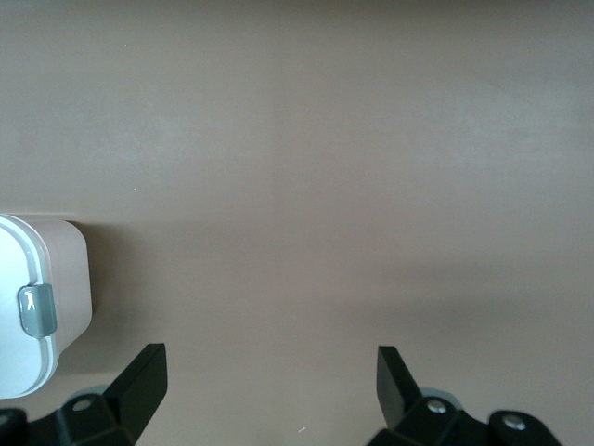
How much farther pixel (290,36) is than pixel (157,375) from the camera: 39.8 centimeters.
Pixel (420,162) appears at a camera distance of 57.2 centimeters.
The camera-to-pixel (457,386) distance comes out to 60.9 centimeters.
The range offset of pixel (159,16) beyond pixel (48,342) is 9.8 centimeters.
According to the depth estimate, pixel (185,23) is 54.5 centimeters from the camera.
